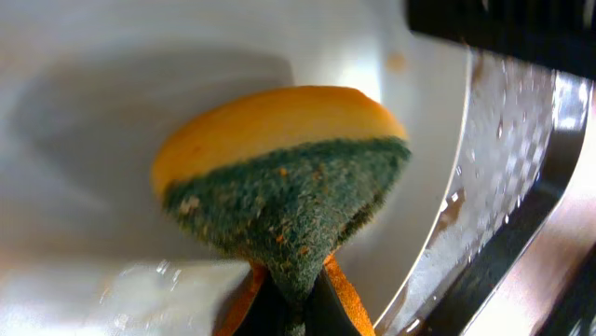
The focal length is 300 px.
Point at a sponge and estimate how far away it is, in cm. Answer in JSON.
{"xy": [276, 171], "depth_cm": 6.7}
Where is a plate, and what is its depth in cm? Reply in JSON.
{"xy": [116, 66], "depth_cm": 7.1}
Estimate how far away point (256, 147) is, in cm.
7.0
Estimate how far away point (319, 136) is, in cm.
7.3
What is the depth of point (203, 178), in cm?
6.7
